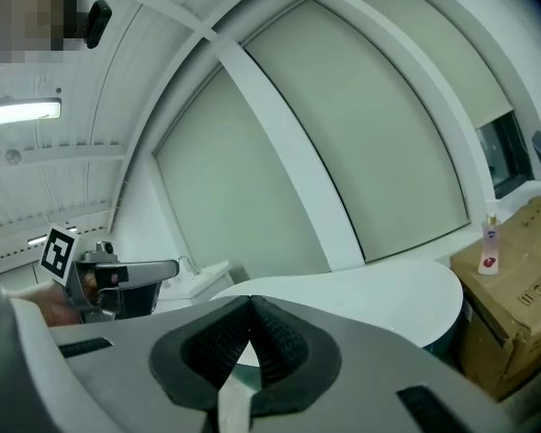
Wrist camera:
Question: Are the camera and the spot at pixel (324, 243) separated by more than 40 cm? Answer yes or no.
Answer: yes

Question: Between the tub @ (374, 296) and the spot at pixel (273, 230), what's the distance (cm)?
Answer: around 83.8 cm

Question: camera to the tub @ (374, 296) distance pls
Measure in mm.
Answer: around 610 mm

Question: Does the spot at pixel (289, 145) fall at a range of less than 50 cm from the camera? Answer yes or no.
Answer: no

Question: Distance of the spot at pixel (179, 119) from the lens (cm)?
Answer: around 147.7 cm

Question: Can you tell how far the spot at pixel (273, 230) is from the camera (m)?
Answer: around 1.266 m

